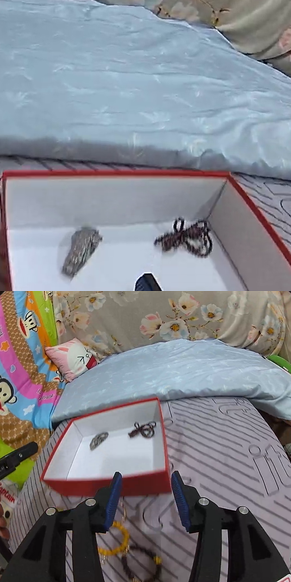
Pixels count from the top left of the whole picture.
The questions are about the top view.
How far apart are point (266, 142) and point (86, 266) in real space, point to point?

40.1 centimetres

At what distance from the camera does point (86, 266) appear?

26.6 centimetres

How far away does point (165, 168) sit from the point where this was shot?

43.3 centimetres

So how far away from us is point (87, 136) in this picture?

38.3 centimetres

